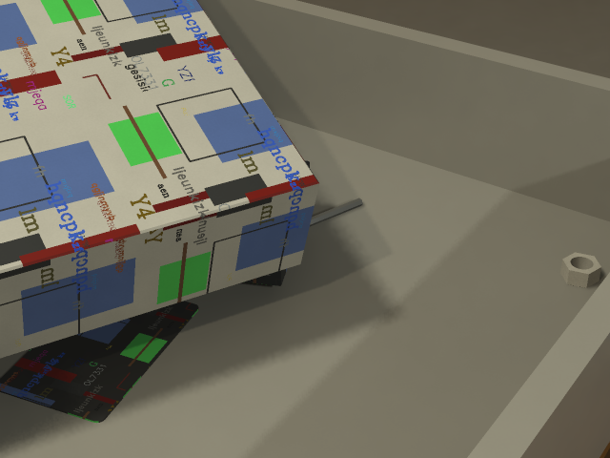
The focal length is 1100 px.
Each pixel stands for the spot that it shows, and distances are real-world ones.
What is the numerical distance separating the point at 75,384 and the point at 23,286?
0.227ft

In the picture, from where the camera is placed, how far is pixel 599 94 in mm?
543

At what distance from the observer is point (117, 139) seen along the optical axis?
45.3cm

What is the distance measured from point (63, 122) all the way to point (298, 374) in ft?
0.475

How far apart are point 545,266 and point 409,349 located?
96 millimetres

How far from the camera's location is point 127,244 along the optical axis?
16.73 inches

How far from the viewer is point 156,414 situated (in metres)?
0.452

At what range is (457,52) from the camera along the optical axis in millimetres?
579

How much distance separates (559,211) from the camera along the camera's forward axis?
22.91 inches

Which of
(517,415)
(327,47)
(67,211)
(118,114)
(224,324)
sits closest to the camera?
(517,415)

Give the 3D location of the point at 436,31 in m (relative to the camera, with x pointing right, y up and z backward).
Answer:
(0.288, 0.433, -2.425)

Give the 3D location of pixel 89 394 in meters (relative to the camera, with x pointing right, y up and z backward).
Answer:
(-0.090, -0.069, -0.461)

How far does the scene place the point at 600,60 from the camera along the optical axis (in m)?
2.296

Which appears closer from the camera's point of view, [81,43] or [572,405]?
[572,405]

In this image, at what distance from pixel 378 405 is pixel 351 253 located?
0.112 m

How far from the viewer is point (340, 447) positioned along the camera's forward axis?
436 mm

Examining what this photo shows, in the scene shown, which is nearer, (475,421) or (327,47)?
(475,421)
